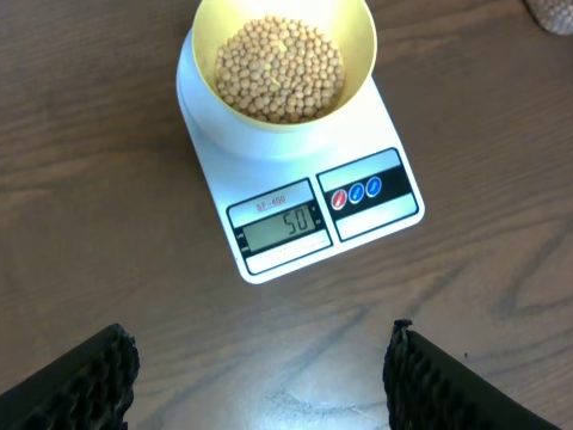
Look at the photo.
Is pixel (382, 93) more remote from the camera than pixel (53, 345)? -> yep
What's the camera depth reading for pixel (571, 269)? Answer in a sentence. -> From where the picture was taken, pixel (571, 269) is about 32.2 centimeters away.
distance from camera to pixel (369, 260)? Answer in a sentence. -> Pixel (369, 260) lies at roughly 31.1 centimeters from the camera.
